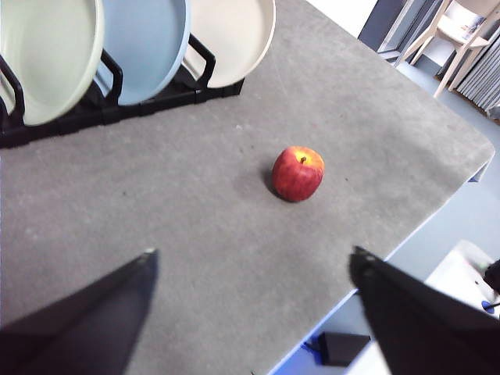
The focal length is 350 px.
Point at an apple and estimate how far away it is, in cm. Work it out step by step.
Pixel: (299, 166)
Endpoints: (284, 198), (309, 148)
Size in pixels = √((309 - 284)² + (198 - 148)²) = 56 px
Actual size ≈ 8.0 cm
Depth = focal length · actual size / size in pixels = 350 · 8.0 / 56 = 50.0 cm
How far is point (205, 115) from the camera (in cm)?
58.2
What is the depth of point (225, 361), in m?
0.344
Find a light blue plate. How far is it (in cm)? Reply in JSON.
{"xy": [146, 34], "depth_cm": 49.4}
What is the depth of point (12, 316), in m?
0.311
